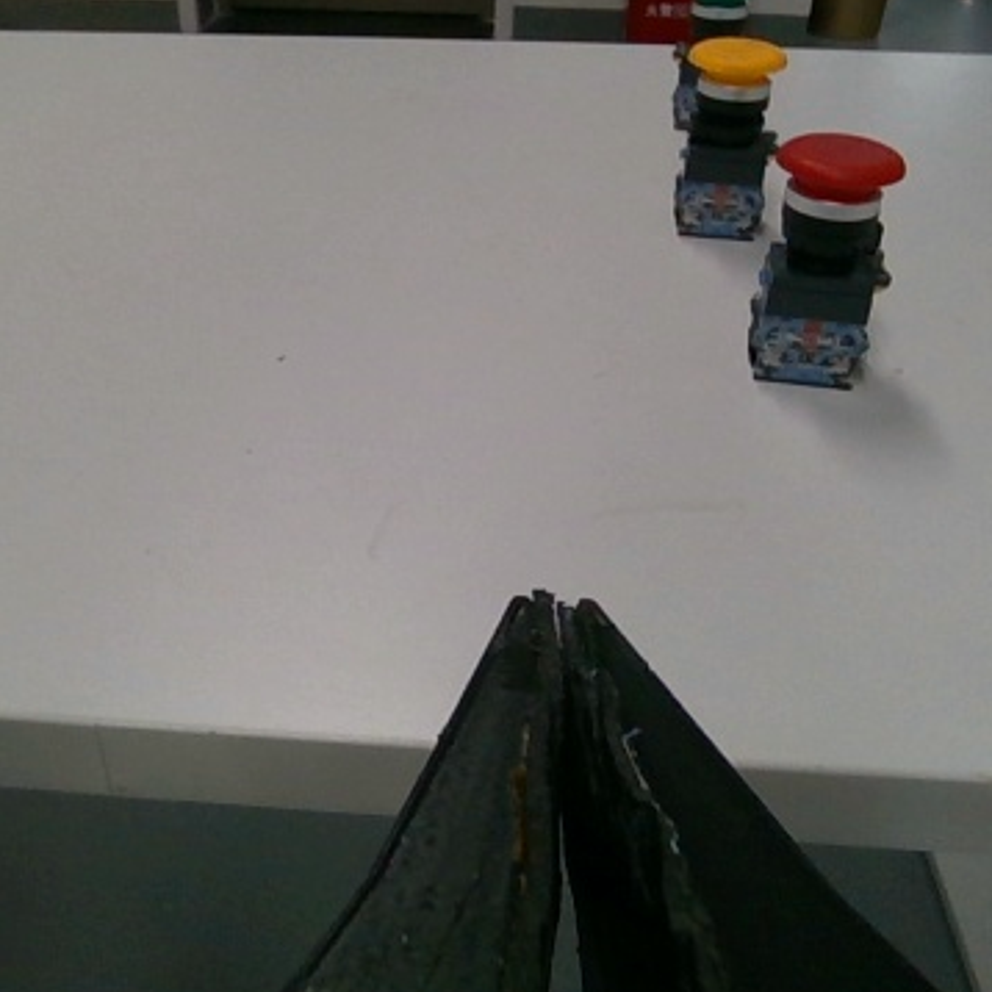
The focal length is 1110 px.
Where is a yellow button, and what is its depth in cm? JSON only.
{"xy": [735, 62], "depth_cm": 43.2}
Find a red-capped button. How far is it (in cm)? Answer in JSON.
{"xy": [840, 167], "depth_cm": 32.7}
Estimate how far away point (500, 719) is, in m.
0.079
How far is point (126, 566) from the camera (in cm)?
29.6
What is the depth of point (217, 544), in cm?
30.4
